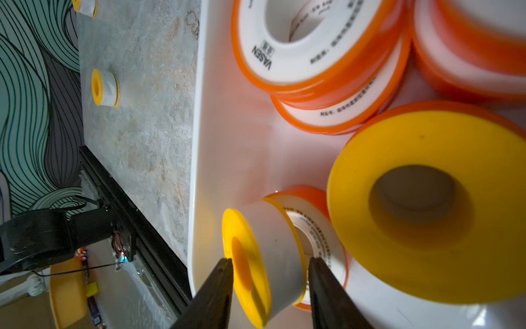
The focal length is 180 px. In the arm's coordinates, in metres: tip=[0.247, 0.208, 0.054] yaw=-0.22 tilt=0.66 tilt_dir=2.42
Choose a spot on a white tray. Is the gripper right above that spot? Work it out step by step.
White tray: pixel (253, 155)
Where the gripper would land: (268, 267)
Gap right in the picture ≈ -0.033 m
Gap up in the picture ≈ 0.048 m
Picture right, in the arm's axes = (cos(yaw), sin(yaw)) = (cos(-0.22), sin(-0.22)) = (0.976, -0.218)
Picture up, in the arm's axes = (-sin(yaw), cos(yaw)) = (0.218, 0.976)
Move = gap right × picture right + gap up × picture up = -0.033 × (0.976, -0.218) + 0.048 × (0.218, 0.976) = (-0.022, 0.054) m
New position = tip + move = (0.247, 0.208) + (-0.022, 0.054) = (0.225, 0.262) m
Length of the move = √((-0.022)² + 0.054²) = 0.058 m
Lined up (within 0.02 m)? 0.058 ≥ 0.02, so no
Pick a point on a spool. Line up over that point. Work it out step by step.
Spool: pixel (105, 91)
Where the gripper would land: (268, 267)
Gap right in the picture ≈ -0.363 m
Gap up in the picture ≈ 0.124 m
Picture right, in the arm's axes = (cos(yaw), sin(yaw)) = (cos(-0.22), sin(-0.22)) = (0.976, -0.218)
Picture up, in the arm's axes = (-sin(yaw), cos(yaw)) = (0.218, 0.976)
Move = gap right × picture right + gap up × picture up = -0.363 × (0.976, -0.218) + 0.124 × (0.218, 0.976) = (-0.327, 0.200) m
New position = tip + move = (0.247, 0.208) + (-0.327, 0.200) = (-0.080, 0.408) m
Length of the move = √((-0.327)² + 0.200²) = 0.383 m
Already lined up (within 0.02 m)? 0.383 ≥ 0.02, so no
